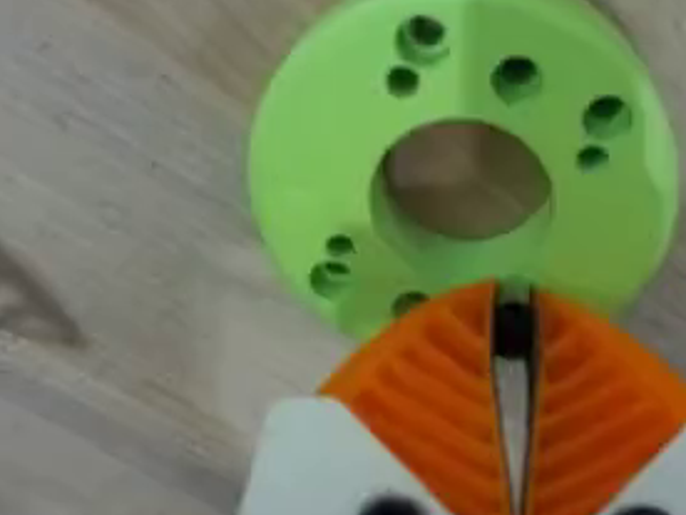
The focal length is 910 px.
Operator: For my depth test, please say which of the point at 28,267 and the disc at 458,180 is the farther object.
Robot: the point at 28,267
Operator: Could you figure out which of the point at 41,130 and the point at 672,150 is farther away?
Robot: the point at 41,130
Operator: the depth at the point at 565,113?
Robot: 0.170m
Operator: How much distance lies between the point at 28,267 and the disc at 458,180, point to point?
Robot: 0.107m
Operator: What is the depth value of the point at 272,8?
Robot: 0.191m
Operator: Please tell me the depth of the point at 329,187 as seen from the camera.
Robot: 0.190m
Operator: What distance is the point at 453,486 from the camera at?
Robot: 0.153m
